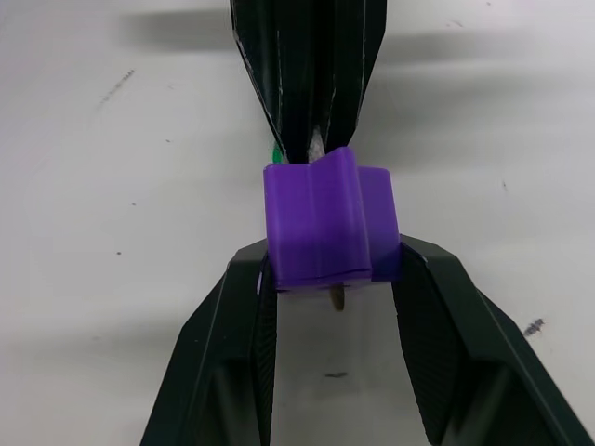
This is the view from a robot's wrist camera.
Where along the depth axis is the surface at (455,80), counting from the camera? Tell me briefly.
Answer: Seen from the camera, the surface at (455,80) lies at a depth of 0.13 m.
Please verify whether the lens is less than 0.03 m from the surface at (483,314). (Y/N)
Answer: N.
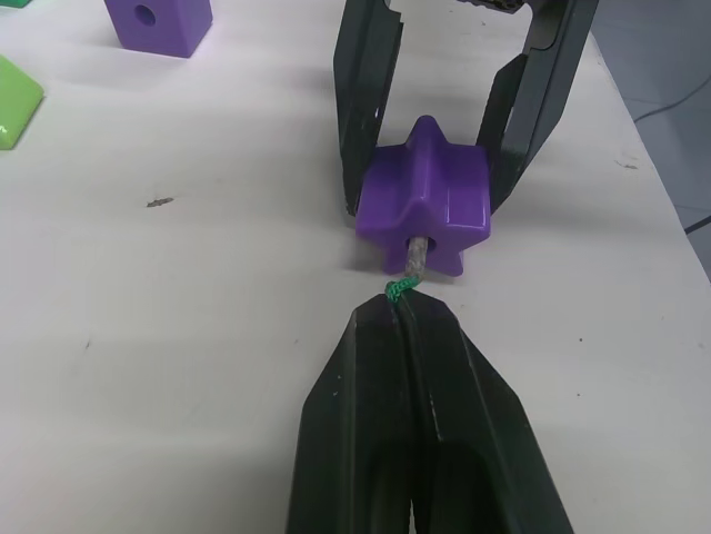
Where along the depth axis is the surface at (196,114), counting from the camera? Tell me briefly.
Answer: Seen from the camera, the surface at (196,114) lies at a depth of 0.15 m.
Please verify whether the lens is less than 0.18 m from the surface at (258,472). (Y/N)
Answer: Y.
